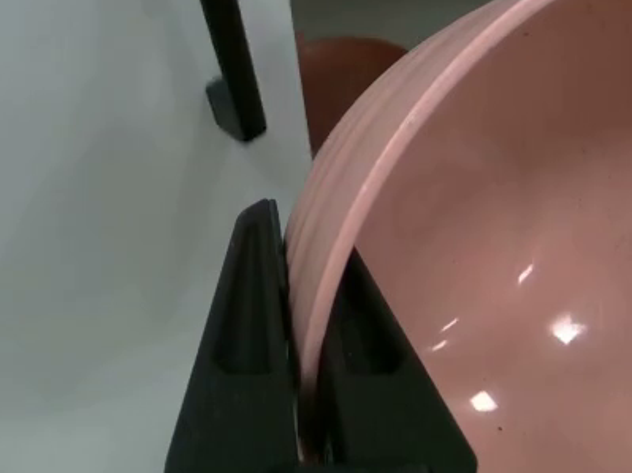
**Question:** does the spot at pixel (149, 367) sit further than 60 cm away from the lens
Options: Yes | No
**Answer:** No

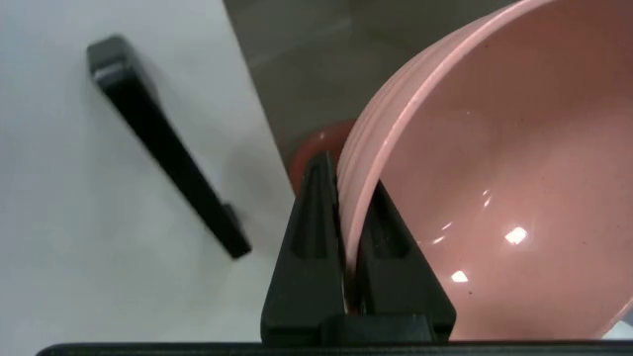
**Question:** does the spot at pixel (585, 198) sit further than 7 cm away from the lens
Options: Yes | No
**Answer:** Yes

